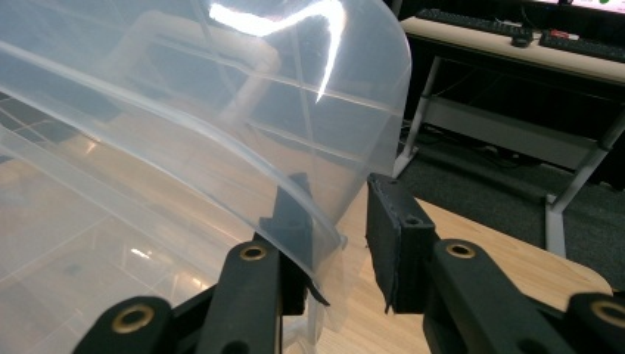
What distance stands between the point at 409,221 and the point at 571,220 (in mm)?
1921

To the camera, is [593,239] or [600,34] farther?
[593,239]

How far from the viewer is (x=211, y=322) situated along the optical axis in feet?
0.173

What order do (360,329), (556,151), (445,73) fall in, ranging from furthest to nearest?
(445,73) → (556,151) → (360,329)

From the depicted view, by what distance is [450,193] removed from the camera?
1610mm

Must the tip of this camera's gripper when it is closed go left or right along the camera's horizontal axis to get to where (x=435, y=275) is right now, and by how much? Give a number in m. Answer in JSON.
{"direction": "right", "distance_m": 0.018}

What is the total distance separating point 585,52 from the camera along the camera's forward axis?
1.050 metres

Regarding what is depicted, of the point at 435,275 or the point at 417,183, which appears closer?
the point at 435,275

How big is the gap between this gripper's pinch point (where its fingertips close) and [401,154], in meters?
1.748

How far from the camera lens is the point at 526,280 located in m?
0.395

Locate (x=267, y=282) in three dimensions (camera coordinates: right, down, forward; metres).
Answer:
(-0.009, 0.020, 0.062)

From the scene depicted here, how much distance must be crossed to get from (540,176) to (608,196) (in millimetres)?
338

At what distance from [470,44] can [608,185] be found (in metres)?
1.503

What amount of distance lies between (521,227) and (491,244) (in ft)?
4.125

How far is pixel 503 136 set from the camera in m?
1.527

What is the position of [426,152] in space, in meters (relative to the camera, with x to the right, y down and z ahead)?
(0.683, -0.145, 1.903)

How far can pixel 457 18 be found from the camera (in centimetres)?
127.0

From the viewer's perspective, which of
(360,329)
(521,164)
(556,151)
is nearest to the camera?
(360,329)

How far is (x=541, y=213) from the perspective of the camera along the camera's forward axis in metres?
1.561

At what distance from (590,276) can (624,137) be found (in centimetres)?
180.9

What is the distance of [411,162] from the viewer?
70.90 inches

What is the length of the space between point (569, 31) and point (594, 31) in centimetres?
7.9

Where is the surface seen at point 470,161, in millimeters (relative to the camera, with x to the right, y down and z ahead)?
(932, -91, 1871)

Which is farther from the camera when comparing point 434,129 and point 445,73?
point 434,129

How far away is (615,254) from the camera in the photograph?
1.388 meters

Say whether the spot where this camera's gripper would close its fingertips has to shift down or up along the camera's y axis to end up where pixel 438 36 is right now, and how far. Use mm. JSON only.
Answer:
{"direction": "up", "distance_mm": 472}

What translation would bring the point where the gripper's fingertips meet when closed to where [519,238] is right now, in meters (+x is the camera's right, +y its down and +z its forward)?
(0.913, 0.265, 1.300)
